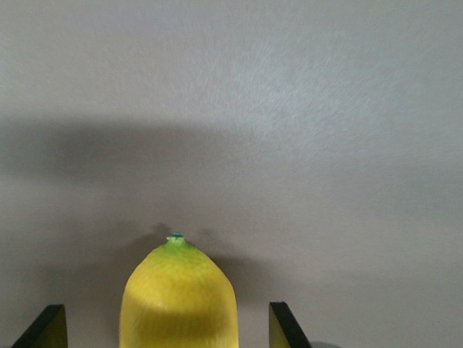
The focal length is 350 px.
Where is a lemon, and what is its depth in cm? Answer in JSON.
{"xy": [177, 316], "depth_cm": 14.2}
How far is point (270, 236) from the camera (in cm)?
19.7
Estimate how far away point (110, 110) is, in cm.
18.7
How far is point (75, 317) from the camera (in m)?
0.208
